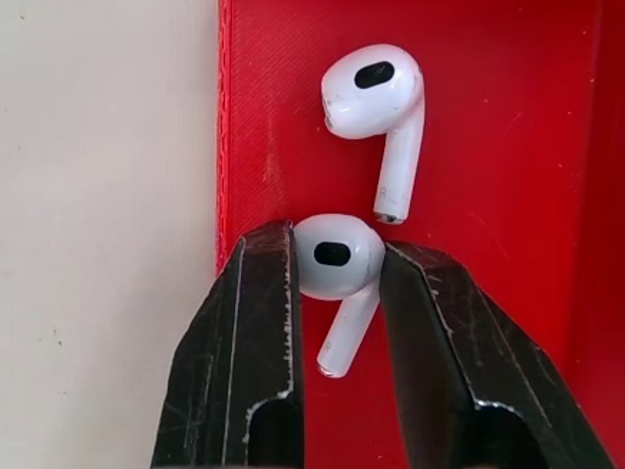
Prompt: How far into the scene is the red tray at x=492, y=59, counting from the camera?
Response: 10.3 cm

Prompt: Report the depth value at the surface at x=88, y=109.
Response: 9.8 cm

Prompt: Please compare the surface at x=254, y=324 and the surface at x=169, y=13 and say which is nearer to the camera.
Response: the surface at x=254, y=324

Prompt: Camera distance of the surface at x=512, y=260?
Response: 11.3 cm

